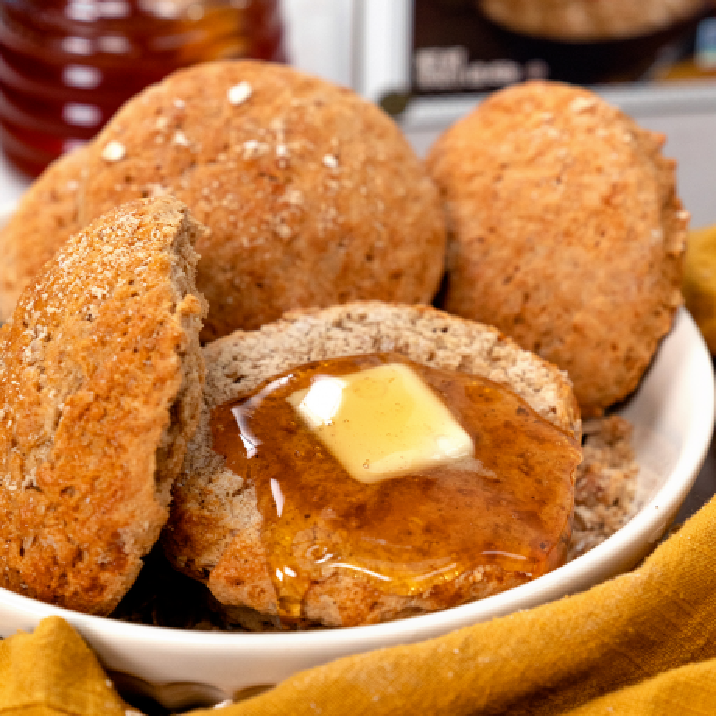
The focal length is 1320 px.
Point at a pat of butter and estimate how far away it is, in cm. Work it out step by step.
Location: (382, 422)
Endpoints: (287, 399), (473, 447)
Apparent size = √((473 − 287)² + (447 − 399)²) = 192 px
Real size ≈ 3.2 cm
Depth = focal length × real size ÷ apparent size = 1320 × 3.2 ÷ 192 = 22.0 cm
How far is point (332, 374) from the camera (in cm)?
22.7
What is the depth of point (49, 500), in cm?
19.9
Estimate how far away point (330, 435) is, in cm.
21.6
